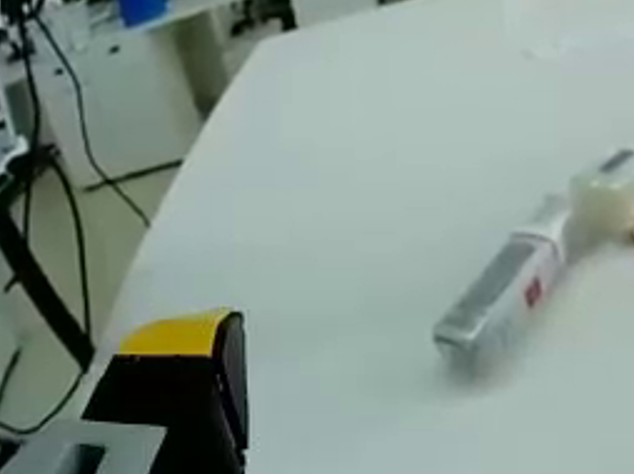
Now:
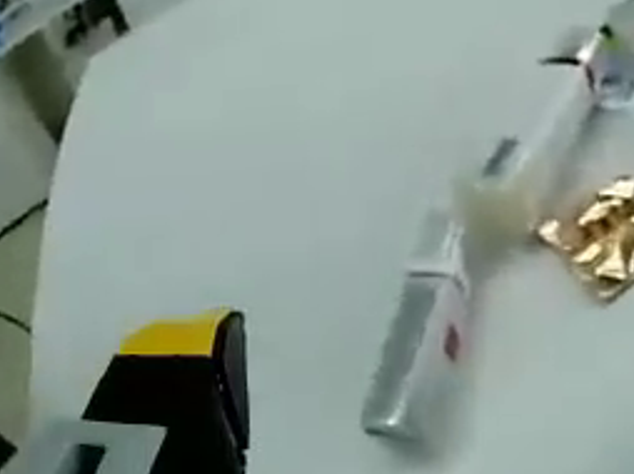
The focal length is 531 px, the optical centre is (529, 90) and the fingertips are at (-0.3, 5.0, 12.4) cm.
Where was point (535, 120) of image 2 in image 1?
out of view
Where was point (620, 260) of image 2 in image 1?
out of view
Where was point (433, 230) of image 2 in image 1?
[543, 208]
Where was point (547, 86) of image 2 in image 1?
out of view
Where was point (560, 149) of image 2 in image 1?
out of view
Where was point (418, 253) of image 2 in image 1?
[525, 222]
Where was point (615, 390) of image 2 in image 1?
out of view
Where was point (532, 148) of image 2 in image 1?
out of view
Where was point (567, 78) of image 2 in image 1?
out of view
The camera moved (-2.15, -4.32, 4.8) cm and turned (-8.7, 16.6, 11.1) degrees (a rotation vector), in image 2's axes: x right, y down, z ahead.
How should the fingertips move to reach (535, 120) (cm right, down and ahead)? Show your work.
Same point in image 1: out of view, so can't triangulate
Estimated depth: about 30.3 cm
Right of the camera = (x - centre x) * depth / focal length = (535 - 529) * 30.3 / 531 = 0.3 cm
Down from the camera = (y - centre y) * depth / focal length = (120 - 90) * 30.3 / 531 = 1.7 cm
Offset = (right, down, depth) - fingertips = (0.3, 1.7, 30.3) - (-0.3, 5.0, 12.4) = (0.6, -3.3, 17.9) cm
Between the fingers? no
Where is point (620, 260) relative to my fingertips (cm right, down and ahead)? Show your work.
Same point in image 1: out of view, so can't triangulate
Estimated depth: about 25.6 cm
Right of the camera: about 4.6 cm
Down from the camera: about 8.6 cm
Offset = (right, down, depth) - fingertips = (4.6, 8.6, 25.6) - (-0.3, 5.0, 12.4) = (4.9, 3.6, 13.2) cm
Between the fingers? no
